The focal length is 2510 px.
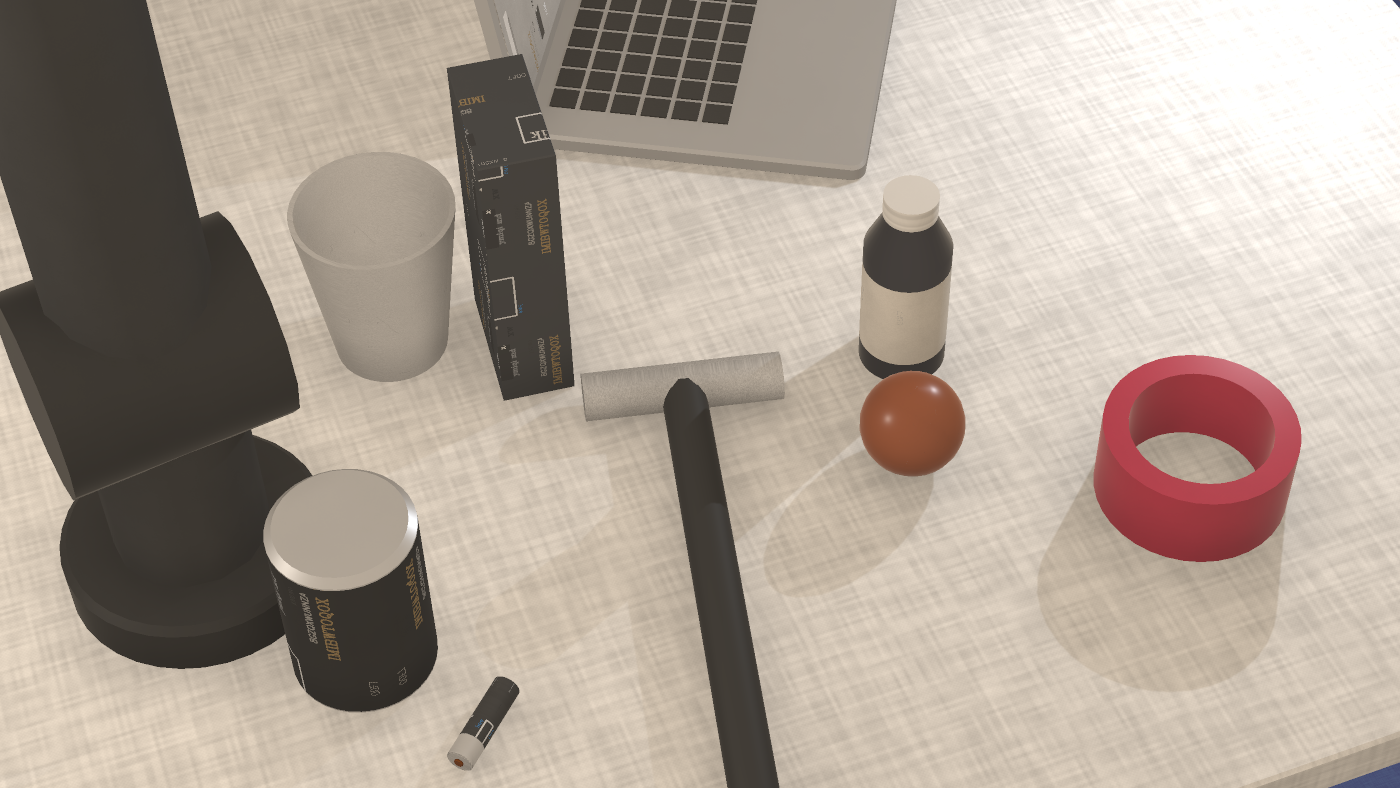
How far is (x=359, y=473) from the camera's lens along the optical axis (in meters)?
1.221

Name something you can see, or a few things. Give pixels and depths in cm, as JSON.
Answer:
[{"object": "box", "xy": [513, 224], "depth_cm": 129.8}]

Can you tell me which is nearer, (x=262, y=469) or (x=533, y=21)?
(x=262, y=469)

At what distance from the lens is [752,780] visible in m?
1.201

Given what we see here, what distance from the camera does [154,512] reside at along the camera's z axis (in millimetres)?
1227

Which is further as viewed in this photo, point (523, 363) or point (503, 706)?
point (523, 363)

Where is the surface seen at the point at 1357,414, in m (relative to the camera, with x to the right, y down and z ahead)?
(0.362, 0.011, 1.380)

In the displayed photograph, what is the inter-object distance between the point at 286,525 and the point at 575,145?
407 millimetres

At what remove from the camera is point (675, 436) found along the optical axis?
1.350 metres

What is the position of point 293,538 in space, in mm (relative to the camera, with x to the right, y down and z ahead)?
(-194, 69, 1195)

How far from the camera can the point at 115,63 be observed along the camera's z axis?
1.039 metres

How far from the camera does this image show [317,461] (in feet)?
4.496

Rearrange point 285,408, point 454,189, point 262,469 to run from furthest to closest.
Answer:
1. point 454,189
2. point 262,469
3. point 285,408

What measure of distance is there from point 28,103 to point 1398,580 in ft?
2.387

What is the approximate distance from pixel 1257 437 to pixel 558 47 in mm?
513

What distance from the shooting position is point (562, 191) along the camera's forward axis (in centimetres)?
150.8

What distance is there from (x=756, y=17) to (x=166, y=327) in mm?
569

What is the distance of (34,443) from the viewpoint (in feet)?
4.535
